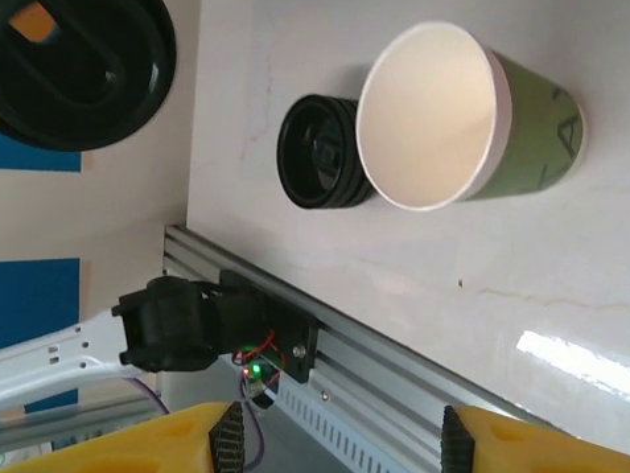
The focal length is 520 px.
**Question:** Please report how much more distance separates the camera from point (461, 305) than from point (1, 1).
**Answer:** By about 0.173 m.

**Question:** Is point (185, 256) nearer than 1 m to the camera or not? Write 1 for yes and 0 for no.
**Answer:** 1

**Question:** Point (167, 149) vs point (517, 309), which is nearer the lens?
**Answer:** Point (517, 309) is nearer the lens.

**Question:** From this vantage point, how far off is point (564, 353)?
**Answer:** 0.300 m from the camera.

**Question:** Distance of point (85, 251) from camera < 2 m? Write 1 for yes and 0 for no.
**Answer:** 1

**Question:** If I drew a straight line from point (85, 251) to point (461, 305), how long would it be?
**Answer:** Somewhere around 0.591 m.

